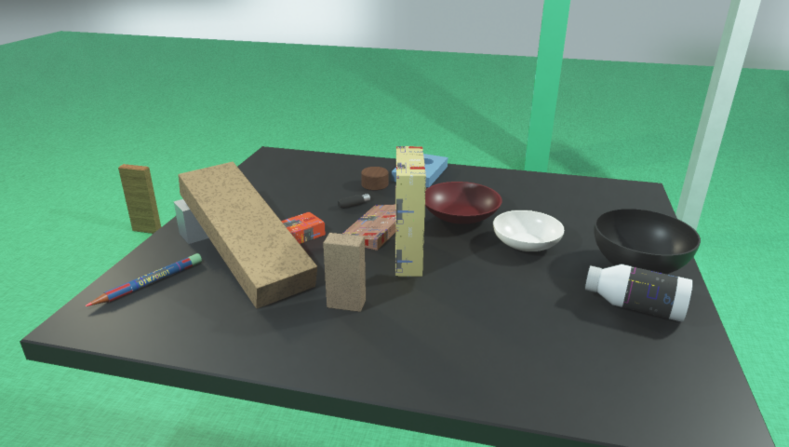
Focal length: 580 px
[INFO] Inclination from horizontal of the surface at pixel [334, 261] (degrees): 90
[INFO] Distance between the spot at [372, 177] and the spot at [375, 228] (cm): 16.1
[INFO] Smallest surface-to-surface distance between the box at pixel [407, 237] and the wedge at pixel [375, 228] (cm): 0.9
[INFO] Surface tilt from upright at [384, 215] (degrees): 75
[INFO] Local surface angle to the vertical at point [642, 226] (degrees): 26
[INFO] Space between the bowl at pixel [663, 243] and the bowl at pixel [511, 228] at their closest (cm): 4.1
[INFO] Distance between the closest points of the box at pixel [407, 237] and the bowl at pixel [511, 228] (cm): 10.4
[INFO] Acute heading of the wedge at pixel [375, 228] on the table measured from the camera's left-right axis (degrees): 65
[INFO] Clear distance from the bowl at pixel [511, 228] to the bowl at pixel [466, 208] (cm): 1.3
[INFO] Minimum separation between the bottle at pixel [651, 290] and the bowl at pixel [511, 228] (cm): 7.7
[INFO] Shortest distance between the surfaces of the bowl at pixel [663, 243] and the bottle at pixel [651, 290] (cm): 1.2
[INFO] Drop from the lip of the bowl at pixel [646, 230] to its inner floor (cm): 5.3
